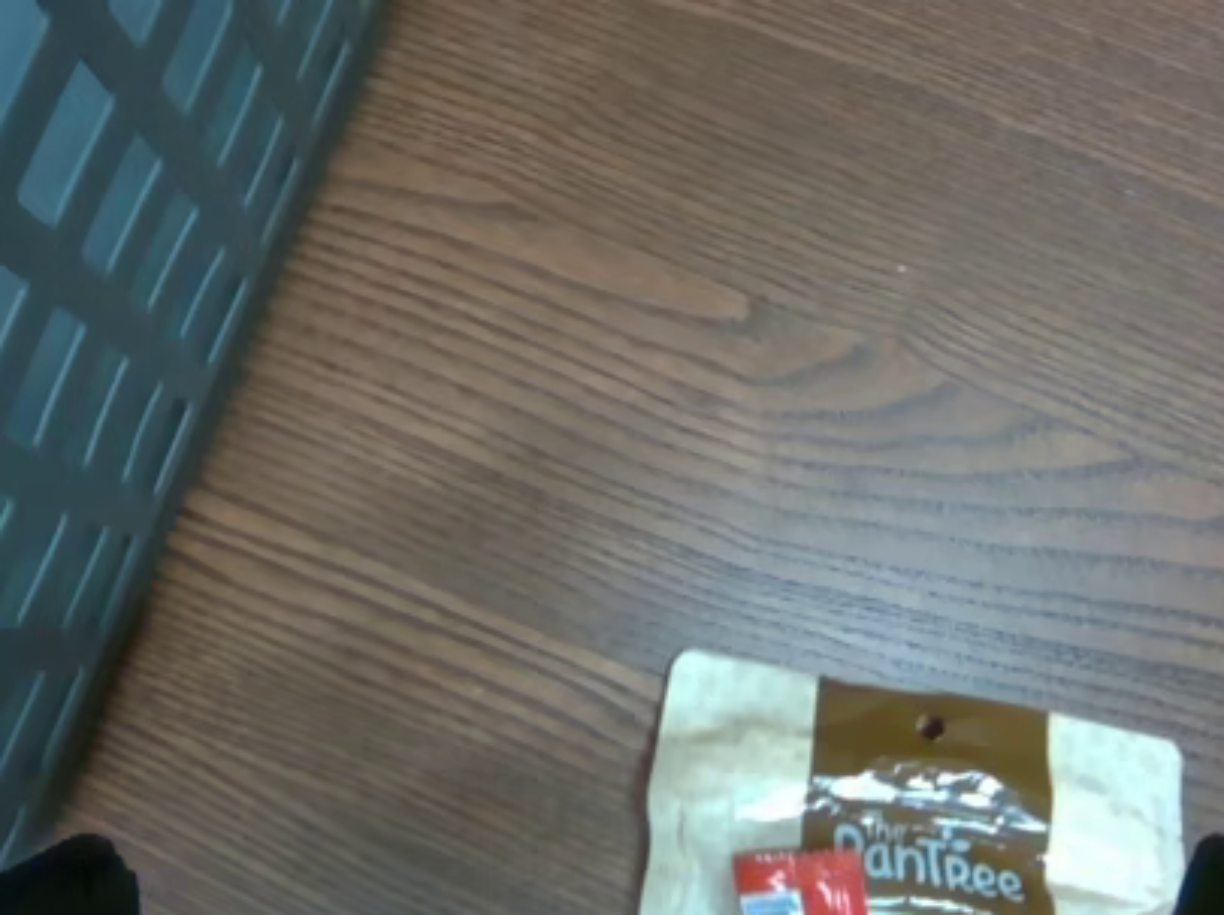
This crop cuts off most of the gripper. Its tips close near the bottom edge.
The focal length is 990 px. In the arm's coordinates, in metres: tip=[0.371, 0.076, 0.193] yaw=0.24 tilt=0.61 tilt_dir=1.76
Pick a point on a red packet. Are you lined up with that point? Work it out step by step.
Red packet: at (799, 889)
Where the gripper would land if lowered vertically: (605, 758)
Error right in the picture ≈ 0.055 m
Error up in the picture ≈ -0.035 m
Picture right, in the arm's axes = (cos(yaw), sin(yaw)) = (cos(0.24), sin(0.24)) = (0.971, 0.238)
Picture up, in the arm's axes = (-sin(yaw), cos(yaw)) = (-0.238, 0.971)
Move = error right * picture right + error up * picture up = 0.055 * (0.971, 0.238) + (-0.035) * (-0.238, 0.971) = (0.062, -0.021) m
New position = tip + move = (0.371, 0.076) + (0.062, -0.021) = (0.433, 0.055) m
Distance to move = sqrt(0.062^2 + (-0.021)^2) = 0.065 m
Lined up (within 0.02 m)? 0.065 >= 0.02, so no
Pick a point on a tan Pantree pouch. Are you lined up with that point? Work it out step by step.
Tan Pantree pouch: at (1001, 804)
Where the gripper would land if lowered vertically: (605, 758)
Error right in the picture ≈ 0.116 m
Error up in the picture ≈ -0.012 m
Picture right, in the arm's axes = (cos(yaw), sin(yaw)) = (cos(0.24), sin(0.24)) = (0.971, 0.238)
Picture up, in the arm's axes = (-sin(yaw), cos(yaw)) = (-0.238, 0.971)
Move = error right * picture right + error up * picture up = 0.116 * (0.971, 0.238) + (-0.012) * (-0.238, 0.971) = (0.115, 0.016) m
New position = tip + move = (0.371, 0.076) + (0.115, 0.016) = (0.486, 0.092) m
Distance to move = sqrt(0.115^2 + 0.016^2) = 0.116 m
Lined up (within 0.02 m)? 0.116 >= 0.02, so no
